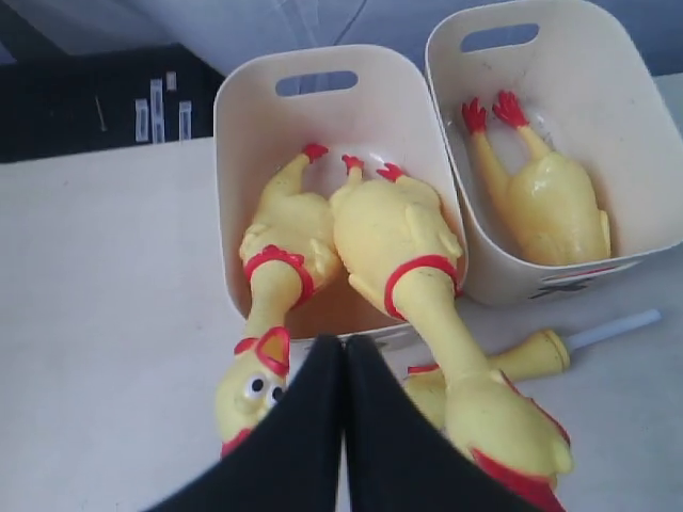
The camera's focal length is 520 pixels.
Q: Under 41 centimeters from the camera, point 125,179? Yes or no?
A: no
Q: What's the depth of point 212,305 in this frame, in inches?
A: About 20.3 inches from the camera.
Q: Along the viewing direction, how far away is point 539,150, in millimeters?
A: Looks like 544 millimeters.
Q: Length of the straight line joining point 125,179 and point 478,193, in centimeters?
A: 37.8 centimeters or so.
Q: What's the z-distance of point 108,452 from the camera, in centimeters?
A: Its depth is about 46.4 centimeters.
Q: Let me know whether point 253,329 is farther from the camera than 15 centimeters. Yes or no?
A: yes
